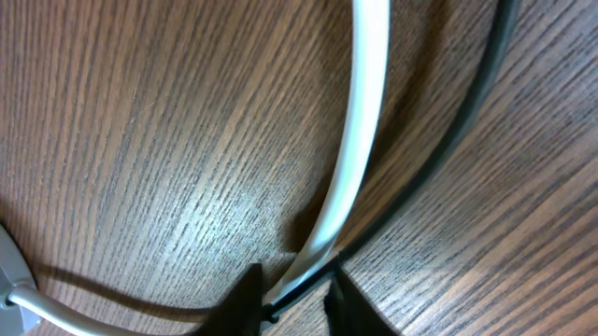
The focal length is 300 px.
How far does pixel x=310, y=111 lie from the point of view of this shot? Looks like 3.4 inches.
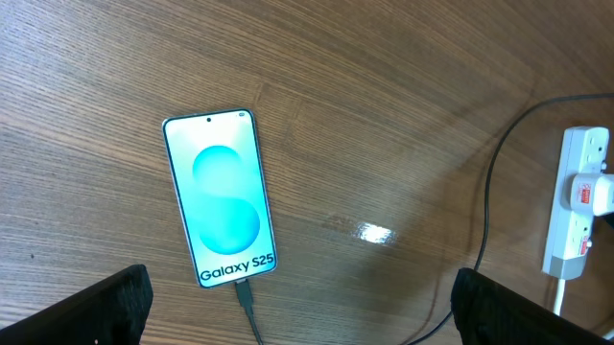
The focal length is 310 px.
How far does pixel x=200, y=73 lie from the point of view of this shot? Looks like 9.6 inches.
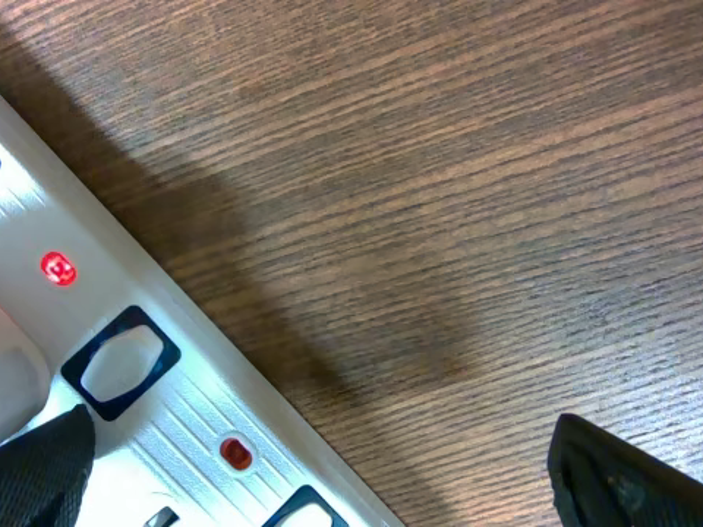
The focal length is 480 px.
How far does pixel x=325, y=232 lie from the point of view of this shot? Looks like 4.4 inches.
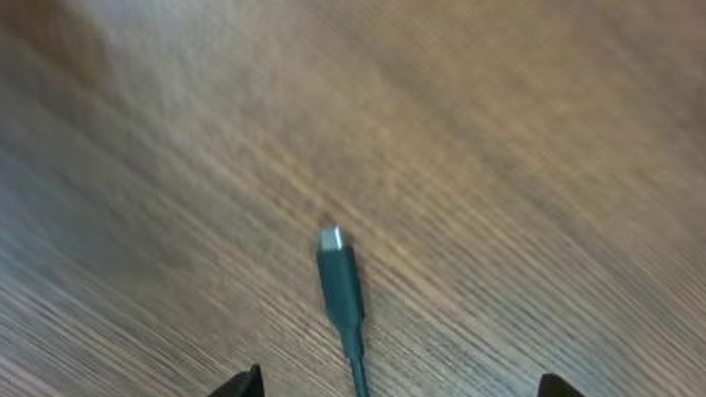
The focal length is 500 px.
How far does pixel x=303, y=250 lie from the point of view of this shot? Looks like 6.1 inches.
